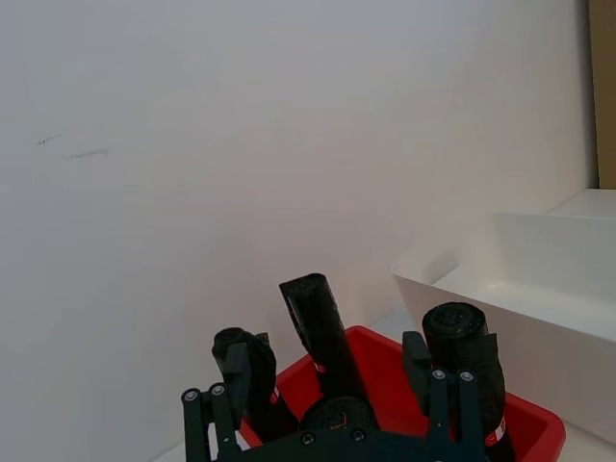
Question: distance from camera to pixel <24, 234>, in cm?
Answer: 36.4 cm.

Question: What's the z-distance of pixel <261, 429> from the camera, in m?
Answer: 0.350 m.

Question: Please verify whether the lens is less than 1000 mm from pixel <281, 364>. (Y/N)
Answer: Y.

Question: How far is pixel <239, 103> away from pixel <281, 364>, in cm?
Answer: 34.1 cm.

